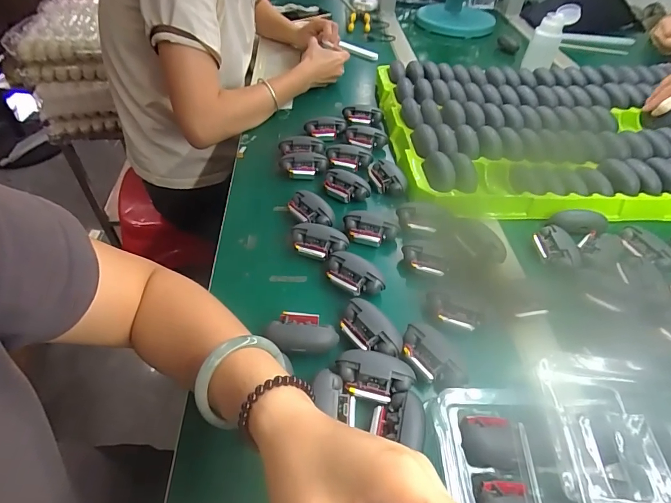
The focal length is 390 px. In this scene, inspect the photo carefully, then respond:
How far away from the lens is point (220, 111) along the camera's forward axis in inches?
21.22

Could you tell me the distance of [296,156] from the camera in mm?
517

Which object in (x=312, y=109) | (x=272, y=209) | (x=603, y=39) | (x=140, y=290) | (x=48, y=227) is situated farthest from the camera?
(x=603, y=39)

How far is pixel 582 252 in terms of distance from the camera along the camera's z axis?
45.0 centimetres

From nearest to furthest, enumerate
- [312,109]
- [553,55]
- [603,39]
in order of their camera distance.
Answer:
[312,109], [553,55], [603,39]

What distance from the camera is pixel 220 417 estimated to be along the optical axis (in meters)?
0.265

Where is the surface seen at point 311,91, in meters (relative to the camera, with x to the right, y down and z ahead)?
(-0.043, -0.273, 0.661)

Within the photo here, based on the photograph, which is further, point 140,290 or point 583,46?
point 583,46

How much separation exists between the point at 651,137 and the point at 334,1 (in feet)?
2.628

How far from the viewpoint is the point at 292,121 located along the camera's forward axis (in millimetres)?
622

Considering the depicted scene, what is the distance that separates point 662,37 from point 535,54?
255 mm

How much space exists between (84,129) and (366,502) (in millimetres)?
1088

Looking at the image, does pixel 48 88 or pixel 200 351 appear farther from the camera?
pixel 48 88

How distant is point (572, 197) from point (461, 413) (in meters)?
0.326

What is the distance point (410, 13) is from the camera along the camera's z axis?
1.004 m

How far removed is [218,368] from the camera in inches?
10.14

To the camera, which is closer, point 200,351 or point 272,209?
point 200,351

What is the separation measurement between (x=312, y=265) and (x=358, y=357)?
0.122 meters

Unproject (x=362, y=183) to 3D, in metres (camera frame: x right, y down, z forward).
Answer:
(0.033, -0.085, 0.485)

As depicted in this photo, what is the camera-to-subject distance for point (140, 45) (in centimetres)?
56.1

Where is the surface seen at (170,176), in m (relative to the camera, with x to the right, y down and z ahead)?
(-0.304, -0.138, 0.707)

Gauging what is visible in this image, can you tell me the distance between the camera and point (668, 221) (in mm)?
517

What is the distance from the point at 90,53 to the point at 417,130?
2.546ft
